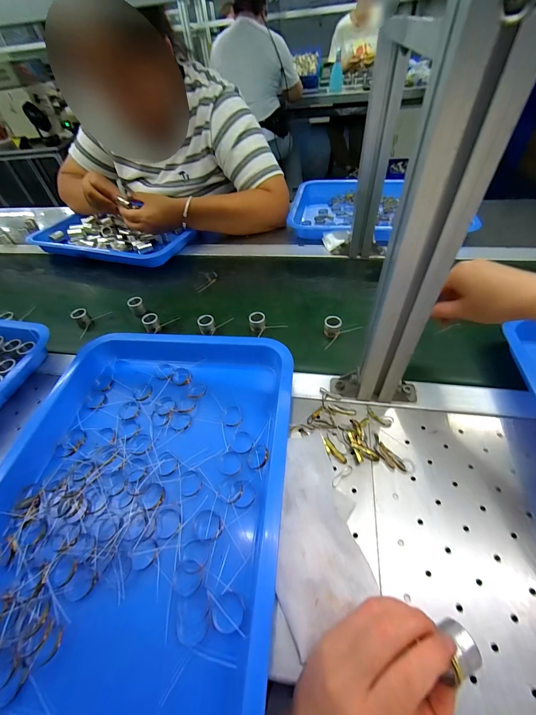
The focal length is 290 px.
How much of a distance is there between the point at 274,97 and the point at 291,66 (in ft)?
0.541

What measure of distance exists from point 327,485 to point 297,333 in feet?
0.759

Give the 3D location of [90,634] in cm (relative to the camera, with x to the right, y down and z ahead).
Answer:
(-14.5, 22.6, 23.7)

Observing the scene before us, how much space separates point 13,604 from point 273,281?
50.6 centimetres

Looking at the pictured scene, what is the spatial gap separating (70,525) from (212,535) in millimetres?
144

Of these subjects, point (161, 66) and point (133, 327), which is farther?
point (161, 66)

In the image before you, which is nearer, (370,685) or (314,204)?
(370,685)

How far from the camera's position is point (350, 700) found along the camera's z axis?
16.0 centimetres

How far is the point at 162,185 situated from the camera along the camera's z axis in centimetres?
73.0

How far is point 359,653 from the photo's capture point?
171 millimetres

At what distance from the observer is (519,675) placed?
8.28 inches

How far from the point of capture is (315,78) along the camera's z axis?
73.47 inches

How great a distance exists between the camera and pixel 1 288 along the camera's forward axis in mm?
584

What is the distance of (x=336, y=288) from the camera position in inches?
20.26

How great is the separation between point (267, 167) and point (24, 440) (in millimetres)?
643

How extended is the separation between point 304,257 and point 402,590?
0.537m

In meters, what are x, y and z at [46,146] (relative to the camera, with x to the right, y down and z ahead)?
(-1.374, -1.308, 1.798)

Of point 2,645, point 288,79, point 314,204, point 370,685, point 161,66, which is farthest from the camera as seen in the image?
point 288,79

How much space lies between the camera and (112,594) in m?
0.251

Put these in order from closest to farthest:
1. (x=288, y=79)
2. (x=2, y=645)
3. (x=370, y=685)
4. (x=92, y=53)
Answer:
(x=370, y=685) → (x=2, y=645) → (x=92, y=53) → (x=288, y=79)

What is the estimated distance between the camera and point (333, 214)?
0.697 meters

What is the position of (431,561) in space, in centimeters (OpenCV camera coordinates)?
(14.3, 17.9, 25.5)

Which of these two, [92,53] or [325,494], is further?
[92,53]
